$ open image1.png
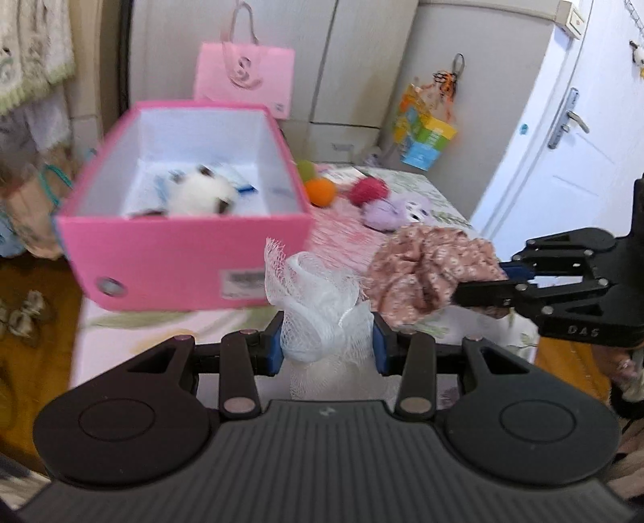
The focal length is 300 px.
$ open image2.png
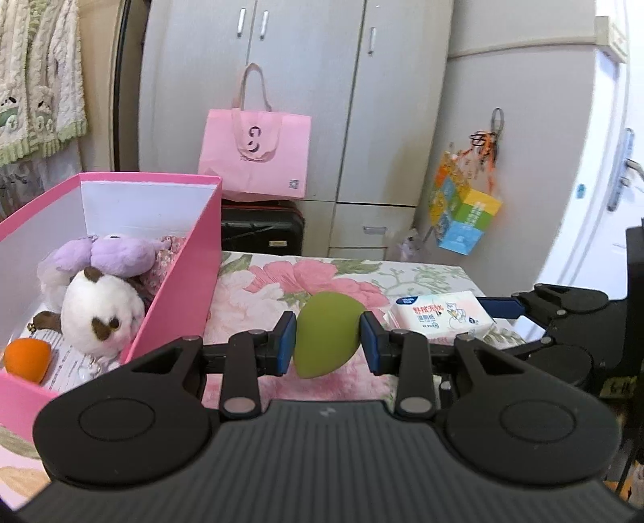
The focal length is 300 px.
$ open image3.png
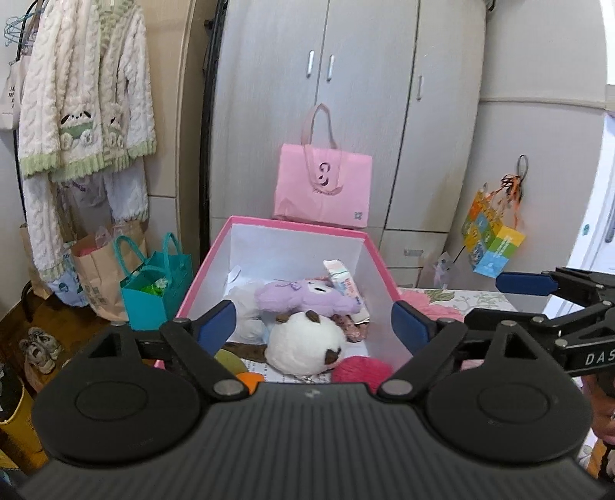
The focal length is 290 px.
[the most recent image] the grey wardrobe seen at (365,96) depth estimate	94 cm.
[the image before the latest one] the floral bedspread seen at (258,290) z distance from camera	33 cm.
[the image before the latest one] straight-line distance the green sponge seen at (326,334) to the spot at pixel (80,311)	18 cm.
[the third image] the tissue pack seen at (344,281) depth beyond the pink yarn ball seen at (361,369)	7 cm.
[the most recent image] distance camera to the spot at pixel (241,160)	98 cm.
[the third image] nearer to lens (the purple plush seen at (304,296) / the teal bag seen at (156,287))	The purple plush.
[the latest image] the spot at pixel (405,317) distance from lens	12 cm.
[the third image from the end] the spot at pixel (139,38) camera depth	65 cm.
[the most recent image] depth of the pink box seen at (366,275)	39 cm.
